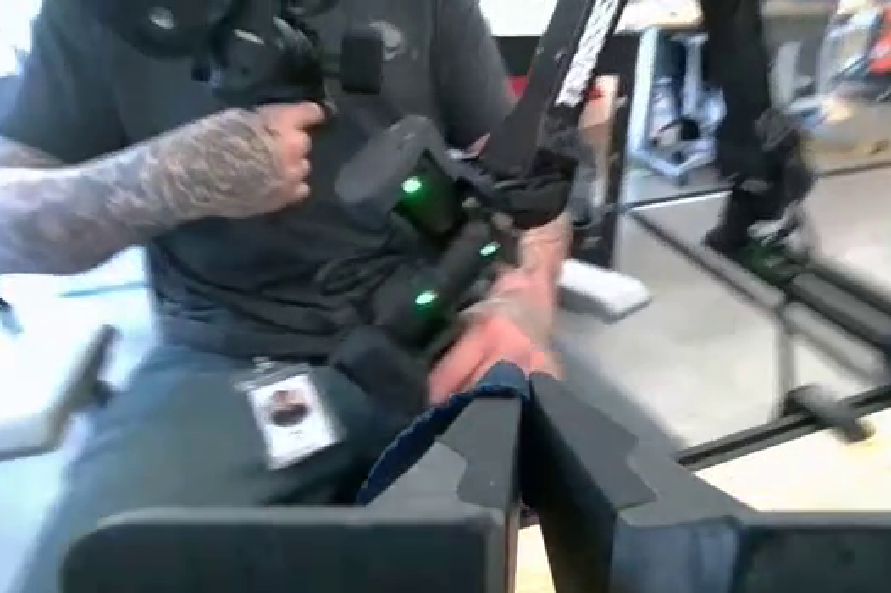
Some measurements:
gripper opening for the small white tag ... 6 centimetres
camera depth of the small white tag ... 47 centimetres
